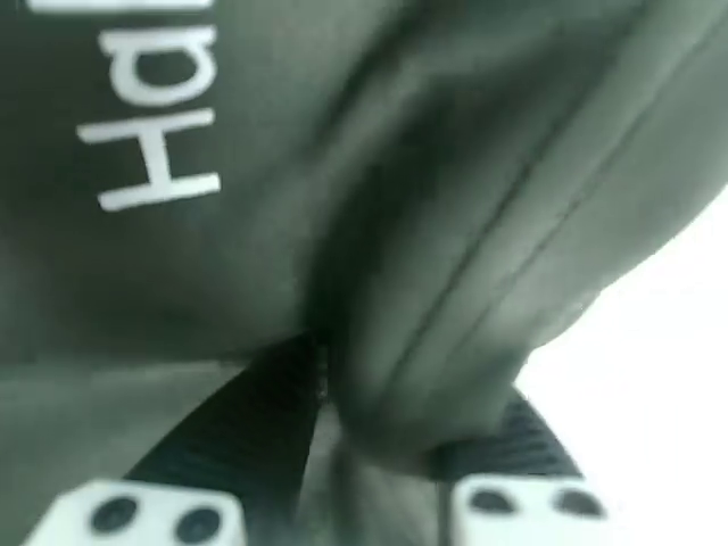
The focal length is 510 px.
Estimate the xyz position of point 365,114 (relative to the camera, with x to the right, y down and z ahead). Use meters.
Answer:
(-0.002, -0.029, 0.093)

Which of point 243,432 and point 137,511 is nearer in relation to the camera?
point 137,511

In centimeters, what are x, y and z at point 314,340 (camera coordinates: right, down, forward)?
(-1.5, 1.6, 12.6)

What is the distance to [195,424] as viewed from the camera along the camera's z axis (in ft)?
0.318

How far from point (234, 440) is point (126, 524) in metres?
0.023

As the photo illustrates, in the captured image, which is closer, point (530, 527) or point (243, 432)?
point (530, 527)

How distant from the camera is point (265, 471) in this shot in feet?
0.287

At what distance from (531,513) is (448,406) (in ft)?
0.077

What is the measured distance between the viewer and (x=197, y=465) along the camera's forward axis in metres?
0.088

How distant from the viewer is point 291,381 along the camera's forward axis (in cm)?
11.2

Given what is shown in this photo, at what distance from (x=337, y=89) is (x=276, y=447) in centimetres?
6.5

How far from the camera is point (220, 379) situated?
126 millimetres

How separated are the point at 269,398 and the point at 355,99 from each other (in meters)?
0.061

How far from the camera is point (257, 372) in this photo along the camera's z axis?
0.114 meters

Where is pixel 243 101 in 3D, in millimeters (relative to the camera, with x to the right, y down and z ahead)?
(-22, -29, 88)

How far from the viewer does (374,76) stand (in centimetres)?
8.9

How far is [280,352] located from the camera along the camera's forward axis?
12.1 cm

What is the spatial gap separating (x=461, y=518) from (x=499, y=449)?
0.019m

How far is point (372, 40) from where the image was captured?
86mm

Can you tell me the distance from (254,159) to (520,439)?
70 mm

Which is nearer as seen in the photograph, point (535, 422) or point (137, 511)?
point (137, 511)
